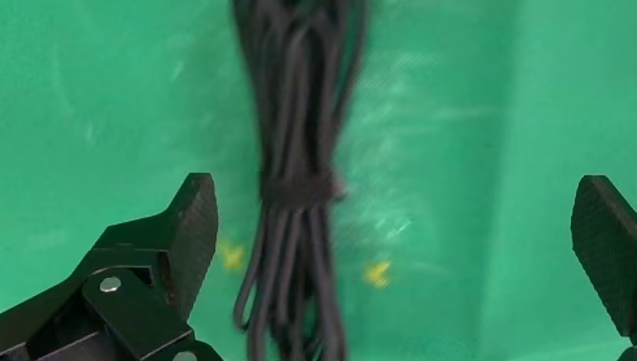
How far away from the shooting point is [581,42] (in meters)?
0.196

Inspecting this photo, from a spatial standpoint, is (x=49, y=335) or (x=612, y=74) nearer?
(x=49, y=335)

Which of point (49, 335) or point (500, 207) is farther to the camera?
point (500, 207)

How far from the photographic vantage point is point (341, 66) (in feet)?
0.683

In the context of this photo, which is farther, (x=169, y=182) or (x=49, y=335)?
(x=169, y=182)

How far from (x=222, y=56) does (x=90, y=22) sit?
5.4 centimetres

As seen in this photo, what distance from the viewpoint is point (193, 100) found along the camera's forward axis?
0.746 feet

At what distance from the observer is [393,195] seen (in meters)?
0.225

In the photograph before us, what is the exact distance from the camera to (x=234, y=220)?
0.239 metres

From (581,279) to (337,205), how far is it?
0.339ft

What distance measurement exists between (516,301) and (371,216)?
7.0cm

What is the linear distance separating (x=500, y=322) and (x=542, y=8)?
127 millimetres

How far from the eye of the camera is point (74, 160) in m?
0.243

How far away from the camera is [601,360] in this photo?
230mm

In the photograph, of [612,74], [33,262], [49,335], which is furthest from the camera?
[33,262]

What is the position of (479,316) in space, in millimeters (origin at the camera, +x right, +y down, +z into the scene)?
(67, 57, 233)

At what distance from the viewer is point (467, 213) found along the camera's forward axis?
0.222 metres

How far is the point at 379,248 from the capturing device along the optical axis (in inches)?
9.13

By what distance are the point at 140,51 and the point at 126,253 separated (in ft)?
0.417

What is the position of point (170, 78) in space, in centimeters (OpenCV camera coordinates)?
(-5.8, -4.0, 22.7)

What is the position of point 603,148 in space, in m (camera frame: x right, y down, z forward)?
(0.109, -0.012, 0.206)

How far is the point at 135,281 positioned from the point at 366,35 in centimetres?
13.4

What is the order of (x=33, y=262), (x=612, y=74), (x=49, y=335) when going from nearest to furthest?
(x=49, y=335) < (x=612, y=74) < (x=33, y=262)
